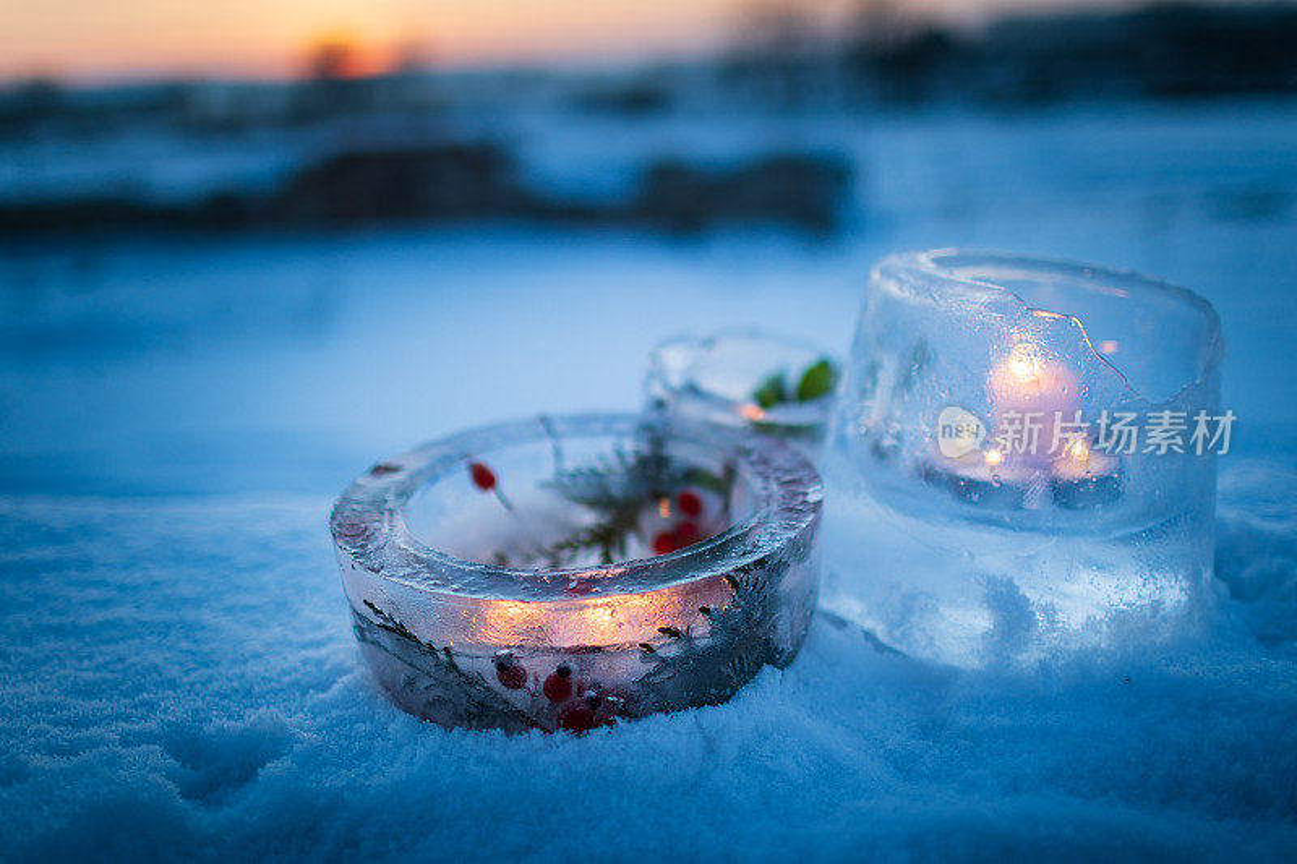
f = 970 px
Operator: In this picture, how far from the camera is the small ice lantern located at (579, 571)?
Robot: 36.8 cm.
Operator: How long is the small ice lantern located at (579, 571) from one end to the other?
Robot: 18.7 cm.
